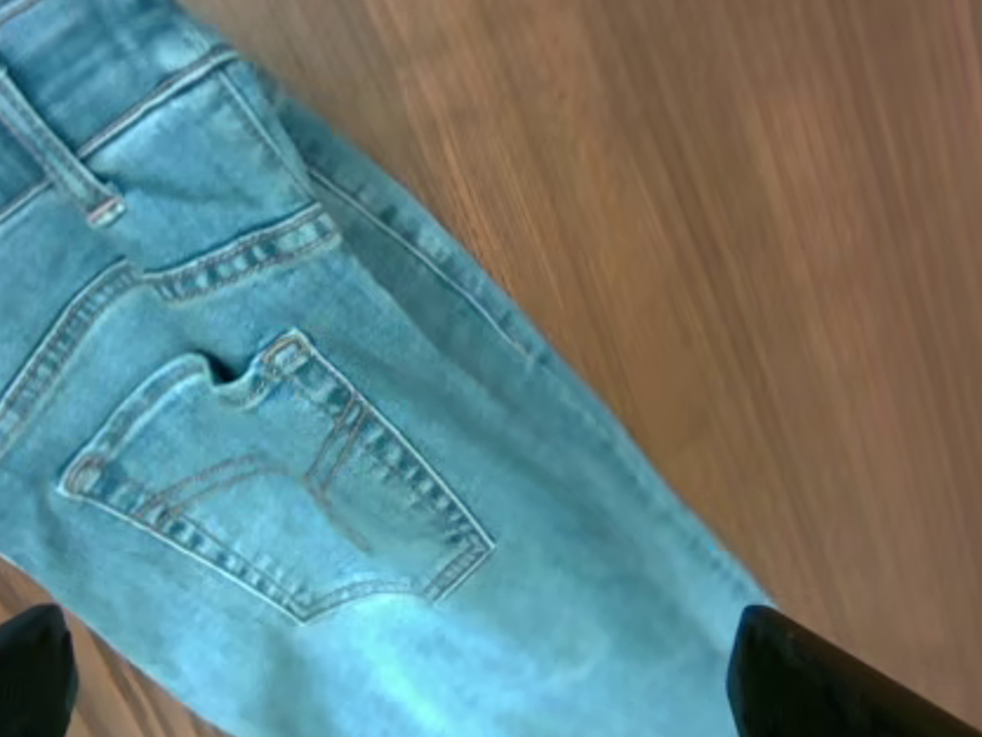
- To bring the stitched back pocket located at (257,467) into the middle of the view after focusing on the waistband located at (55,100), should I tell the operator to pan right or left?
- Right.
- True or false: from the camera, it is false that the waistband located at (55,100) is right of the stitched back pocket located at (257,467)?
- True.
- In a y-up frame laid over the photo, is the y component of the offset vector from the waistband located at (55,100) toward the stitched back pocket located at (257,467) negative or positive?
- Negative.
